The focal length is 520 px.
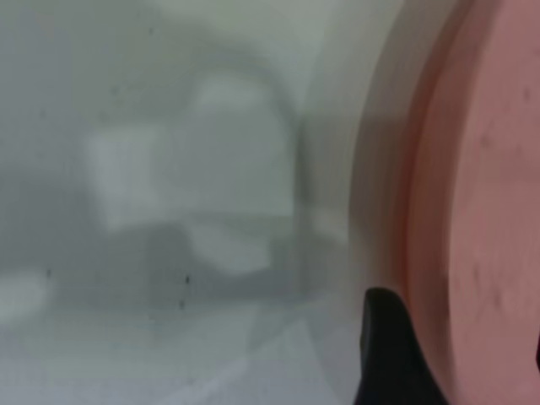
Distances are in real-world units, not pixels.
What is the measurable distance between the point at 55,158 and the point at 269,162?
5.1cm

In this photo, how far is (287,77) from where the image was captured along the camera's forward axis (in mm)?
133

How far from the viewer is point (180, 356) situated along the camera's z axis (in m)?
0.13

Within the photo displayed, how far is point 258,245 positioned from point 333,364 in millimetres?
47

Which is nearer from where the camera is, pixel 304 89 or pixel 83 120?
pixel 83 120

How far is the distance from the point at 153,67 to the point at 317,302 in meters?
0.08

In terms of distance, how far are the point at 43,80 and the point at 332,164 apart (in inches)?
2.97

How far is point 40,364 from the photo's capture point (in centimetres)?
11.0

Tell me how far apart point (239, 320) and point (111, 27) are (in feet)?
0.25

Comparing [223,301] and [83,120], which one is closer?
[83,120]

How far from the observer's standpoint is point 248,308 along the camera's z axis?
0.14 meters

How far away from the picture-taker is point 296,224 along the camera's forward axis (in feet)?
0.46

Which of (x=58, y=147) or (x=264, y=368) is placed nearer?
(x=58, y=147)

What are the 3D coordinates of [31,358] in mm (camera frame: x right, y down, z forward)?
(-51, 31, 109)

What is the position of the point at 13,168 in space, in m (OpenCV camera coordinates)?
(-0.052, -0.008, 0.103)

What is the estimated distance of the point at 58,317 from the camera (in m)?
0.11

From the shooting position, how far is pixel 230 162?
12.8 centimetres

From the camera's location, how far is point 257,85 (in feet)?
0.42

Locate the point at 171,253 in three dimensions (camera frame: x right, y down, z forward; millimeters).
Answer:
(-25, 11, 123)

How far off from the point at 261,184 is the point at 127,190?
3.5cm

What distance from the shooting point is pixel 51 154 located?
0.11 metres
